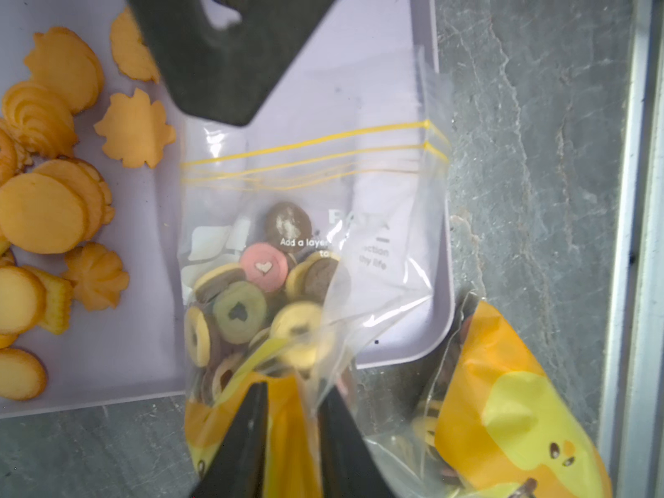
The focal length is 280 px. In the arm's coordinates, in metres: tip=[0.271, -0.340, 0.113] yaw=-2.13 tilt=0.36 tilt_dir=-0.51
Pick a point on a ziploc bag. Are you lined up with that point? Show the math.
Ziploc bag: at (277, 281)
Going straight down, the gripper lands at: (291, 398)
Gap right in the picture ≈ -0.009 m
Gap up in the picture ≈ 0.024 m
Picture right, in the arm's axes = (cos(yaw), sin(yaw)) = (cos(-2.13), sin(-2.13)) = (-0.531, -0.848)
Picture up, in the arm's axes = (-sin(yaw), cos(yaw)) = (0.848, -0.531)
Move = gap right × picture right + gap up × picture up = -0.009 × (-0.531, -0.848) + 0.024 × (0.848, -0.531) = (0.025, -0.005) m
Goal = tip + move = (0.271, -0.340) + (0.025, -0.005) = (0.296, -0.345) m
Distance to move = √(0.025² + (-0.005)²) = 0.025 m
Lined up (within 0.02 m)? 0.025 ≥ 0.02, so no
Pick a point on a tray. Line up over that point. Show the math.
Tray: at (123, 364)
Going straight down, the gripper lands at: (291, 398)
Gap right in the picture ≈ -0.123 m
Gap up in the picture ≈ -0.043 m, ignoring height (the point only appears above the landing spot because of the viewpoint)
Picture right, in the arm's axes = (cos(yaw), sin(yaw)) = (cos(-2.13), sin(-2.13)) = (-0.531, -0.848)
Picture up, in the arm's axes = (-sin(yaw), cos(yaw)) = (0.848, -0.531)
Move = gap right × picture right + gap up × picture up = -0.123 × (-0.531, -0.848) + (-0.043) × (0.848, -0.531) = (0.029, 0.127) m
Goal = tip + move = (0.271, -0.340) + (0.029, 0.127) = (0.300, -0.213) m
Distance to move = √(0.029² + 0.127²) = 0.130 m
Already lined up (within 0.02 m)? 0.130 ≥ 0.02, so no
